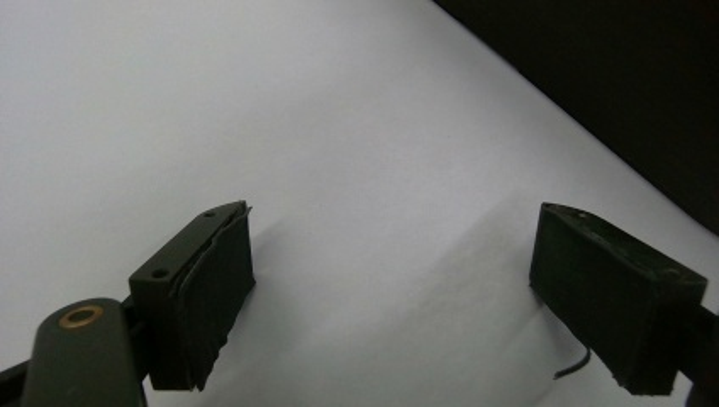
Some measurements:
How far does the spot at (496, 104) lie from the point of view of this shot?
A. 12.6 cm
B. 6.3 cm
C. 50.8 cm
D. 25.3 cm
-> A. 12.6 cm
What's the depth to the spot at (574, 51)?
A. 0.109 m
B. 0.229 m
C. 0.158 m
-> A. 0.109 m
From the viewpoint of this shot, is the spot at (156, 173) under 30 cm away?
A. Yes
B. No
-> A. Yes
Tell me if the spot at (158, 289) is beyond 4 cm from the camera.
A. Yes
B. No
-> A. Yes
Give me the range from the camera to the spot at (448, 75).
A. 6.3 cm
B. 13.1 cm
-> B. 13.1 cm
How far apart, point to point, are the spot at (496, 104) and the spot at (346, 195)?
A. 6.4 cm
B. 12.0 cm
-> A. 6.4 cm
